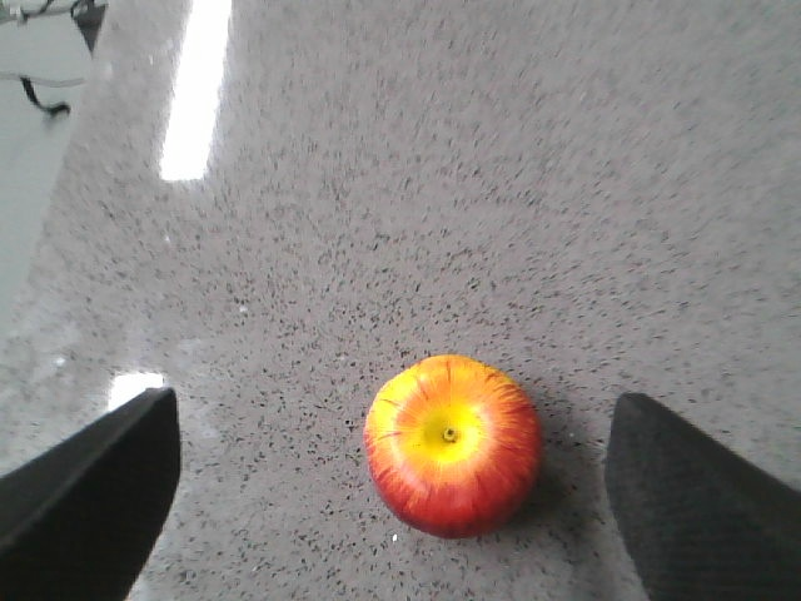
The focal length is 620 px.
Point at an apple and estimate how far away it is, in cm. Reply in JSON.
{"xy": [452, 428], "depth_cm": 24.0}
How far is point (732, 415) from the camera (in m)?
0.293
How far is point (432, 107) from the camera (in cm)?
39.1
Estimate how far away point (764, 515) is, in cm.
7.3
